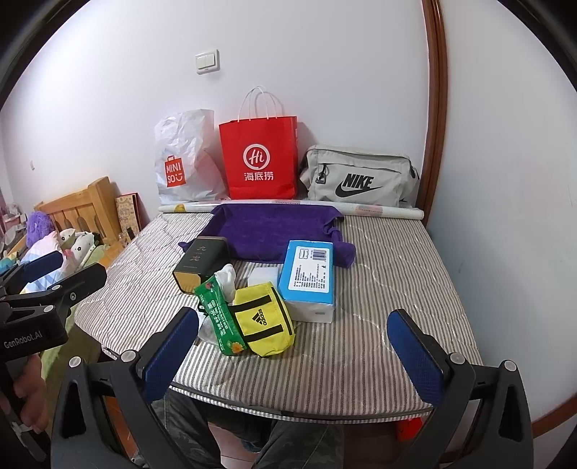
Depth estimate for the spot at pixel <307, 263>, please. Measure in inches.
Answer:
about 15.5 inches
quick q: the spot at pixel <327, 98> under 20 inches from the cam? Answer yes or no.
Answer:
no
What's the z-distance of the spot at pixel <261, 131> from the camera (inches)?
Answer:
about 23.5 inches
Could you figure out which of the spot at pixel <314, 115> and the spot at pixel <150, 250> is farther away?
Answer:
the spot at pixel <314, 115>
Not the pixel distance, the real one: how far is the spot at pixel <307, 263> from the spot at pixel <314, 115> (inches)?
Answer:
about 21.3 inches
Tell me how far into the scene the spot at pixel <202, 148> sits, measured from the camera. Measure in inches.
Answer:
about 24.2 inches
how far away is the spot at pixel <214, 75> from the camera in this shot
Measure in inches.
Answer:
about 22.7 inches
